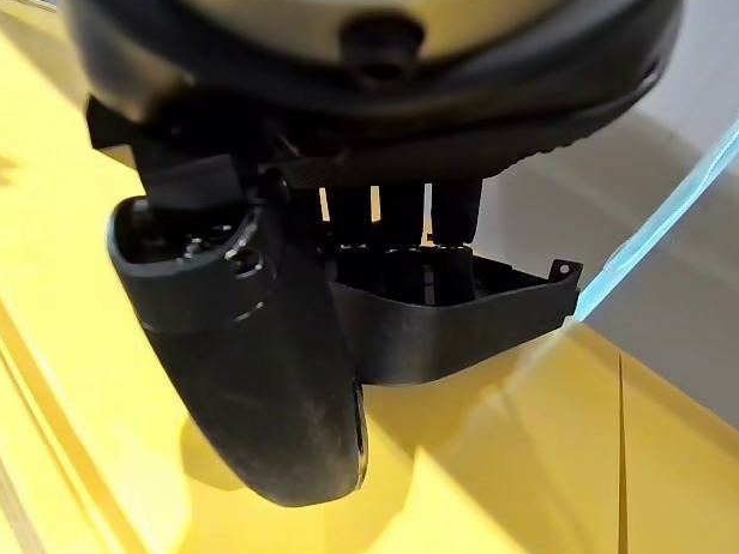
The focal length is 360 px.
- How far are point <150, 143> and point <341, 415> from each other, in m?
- 0.057 metres.
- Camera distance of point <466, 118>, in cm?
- 5.4 centimetres.
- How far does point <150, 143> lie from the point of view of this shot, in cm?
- 5.4 centimetres.
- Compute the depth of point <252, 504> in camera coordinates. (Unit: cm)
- 11.7 centimetres.
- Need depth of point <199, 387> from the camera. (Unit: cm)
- 5.8 centimetres.
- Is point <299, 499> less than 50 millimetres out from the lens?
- No.
